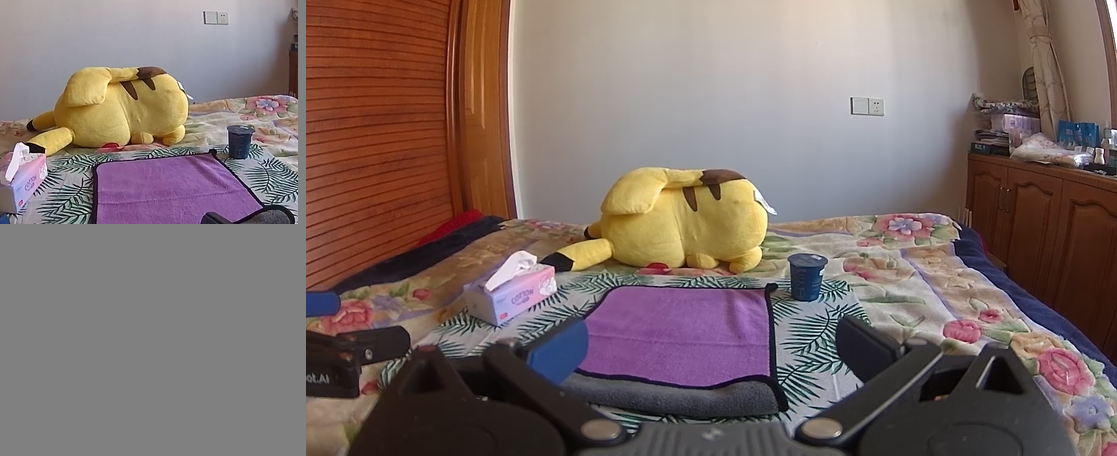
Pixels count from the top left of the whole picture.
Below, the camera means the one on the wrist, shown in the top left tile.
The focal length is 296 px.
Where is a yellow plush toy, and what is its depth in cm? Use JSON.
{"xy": [120, 110], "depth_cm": 77.3}
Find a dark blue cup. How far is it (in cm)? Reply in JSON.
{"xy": [239, 142], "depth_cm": 60.4}
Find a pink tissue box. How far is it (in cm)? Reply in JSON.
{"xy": [11, 185], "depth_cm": 44.6}
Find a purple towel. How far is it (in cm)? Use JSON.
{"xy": [164, 189], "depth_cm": 50.8}
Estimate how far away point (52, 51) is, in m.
1.661
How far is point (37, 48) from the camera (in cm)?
164.9
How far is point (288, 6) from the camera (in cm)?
155.2
